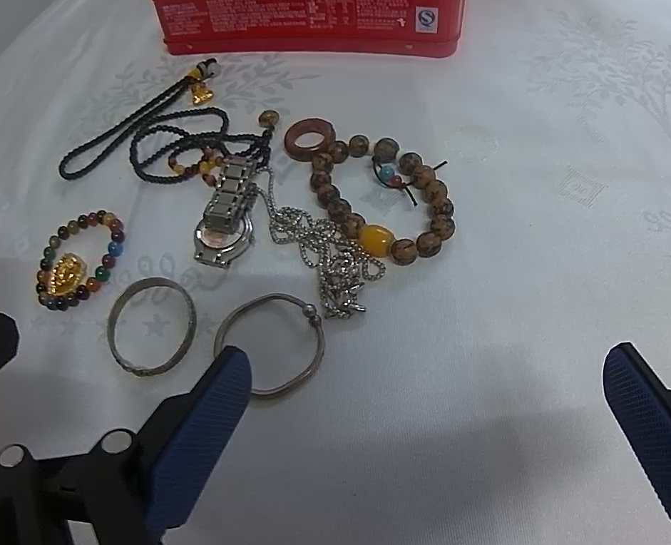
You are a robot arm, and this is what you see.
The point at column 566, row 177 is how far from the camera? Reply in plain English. Roughly 20.6 cm.
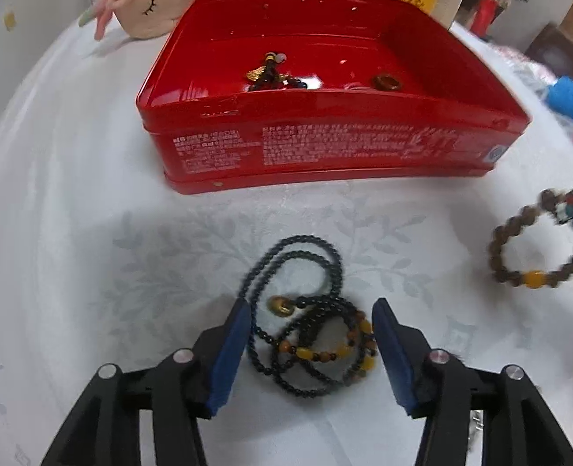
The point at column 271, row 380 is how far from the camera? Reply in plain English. Roughly 11.6 cm.
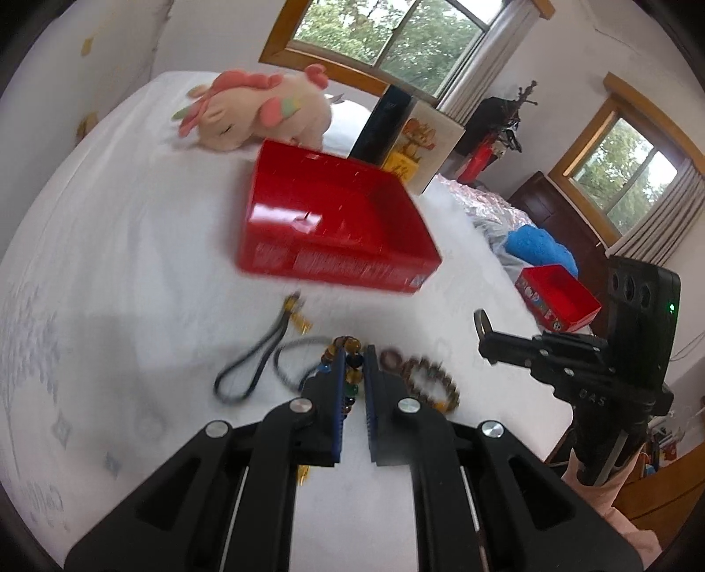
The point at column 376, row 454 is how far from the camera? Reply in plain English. Roughly 6.9 cm.
